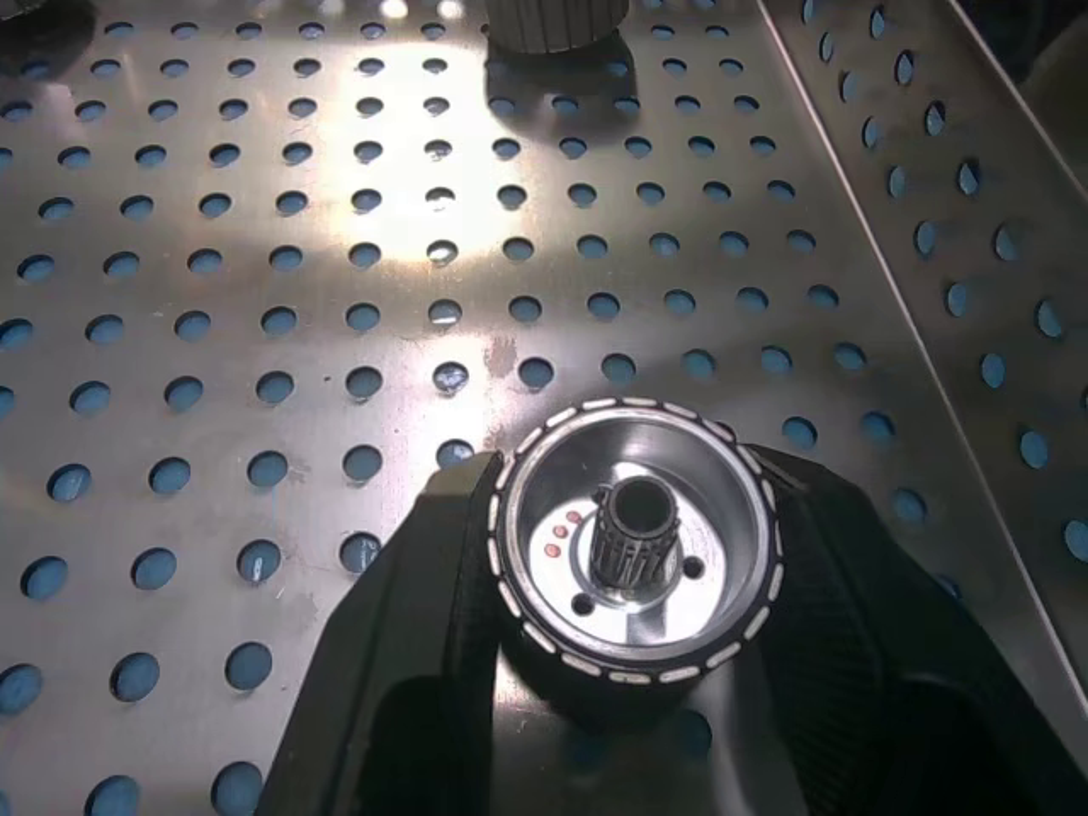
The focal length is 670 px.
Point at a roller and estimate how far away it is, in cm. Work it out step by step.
Position in the image: (631, 561)
Edges: (612, 399), (655, 685)
Size in pixels = sqrt((655 - 612)**2 + (685 - 399)**2) = 289 px
Actual size ~ 3.9 cm
Distance from the camera = focal length * actual size / size in pixels = 670 * 3.9 / 289 = 9.0 cm
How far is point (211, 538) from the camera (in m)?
0.103
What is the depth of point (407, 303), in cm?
12.7
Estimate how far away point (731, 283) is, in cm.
13.3
